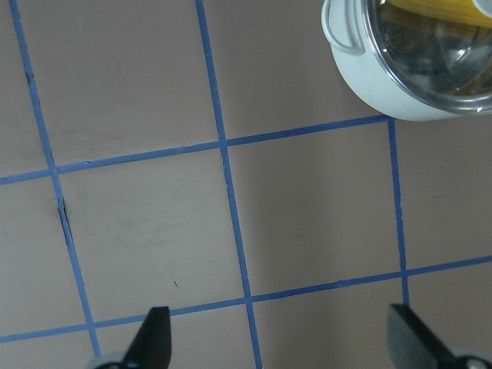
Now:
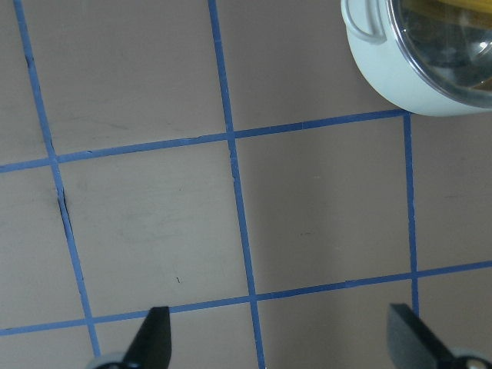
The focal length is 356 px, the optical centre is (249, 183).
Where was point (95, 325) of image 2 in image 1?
[96, 330]
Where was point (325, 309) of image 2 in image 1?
[319, 309]
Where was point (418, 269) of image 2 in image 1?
[407, 268]
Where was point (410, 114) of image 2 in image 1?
[394, 120]
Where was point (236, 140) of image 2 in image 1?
[228, 148]
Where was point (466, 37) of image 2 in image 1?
[443, 46]
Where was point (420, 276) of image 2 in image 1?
[410, 274]
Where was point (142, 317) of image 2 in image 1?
[141, 320]
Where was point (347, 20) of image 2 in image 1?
[328, 34]
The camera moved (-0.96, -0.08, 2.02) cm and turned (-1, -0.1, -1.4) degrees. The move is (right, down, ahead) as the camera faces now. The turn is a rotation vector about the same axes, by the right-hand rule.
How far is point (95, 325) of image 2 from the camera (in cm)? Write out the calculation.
In image 1: (96, 330)
Lens distortion: small
Corrected for the turn = (96, 330) rotated by (1, 0.1, 1.4) degrees = (94, 319)
Disparity in y = 319 - 325 = -6 px, too small to triangulate
Estimated depth ≈ 51.8 cm
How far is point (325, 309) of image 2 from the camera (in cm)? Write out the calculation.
In image 1: (319, 309)
Lens distortion: small
Corrected for the turn = (319, 309) rotated by (1, 0.1, 1.4) degrees = (316, 304)
Disparity in x = 316 - 325 = -9 px, too small to triangulate
Estimated depth ≈ 52.5 cm
